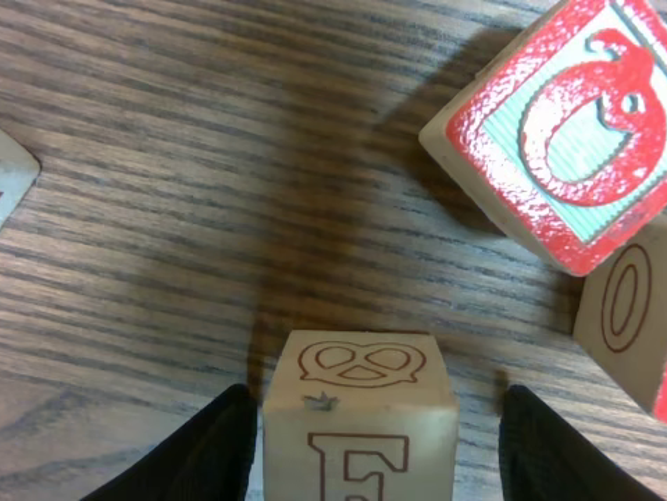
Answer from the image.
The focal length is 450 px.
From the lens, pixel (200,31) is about 3.4 inches away.
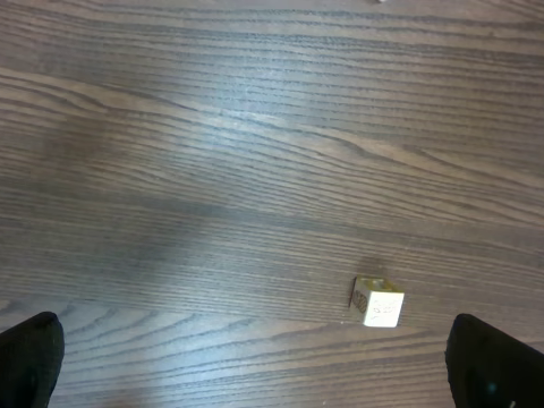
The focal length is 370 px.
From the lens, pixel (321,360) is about 13.2 inches away.
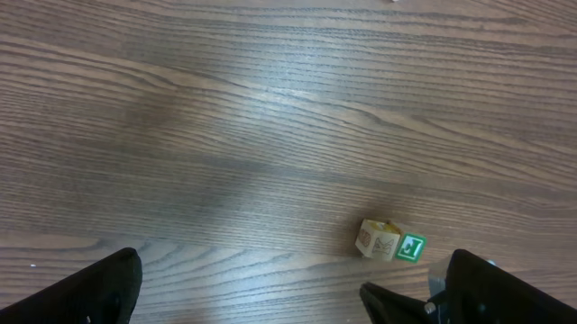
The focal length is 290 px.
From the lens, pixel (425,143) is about 12.2 inches away.
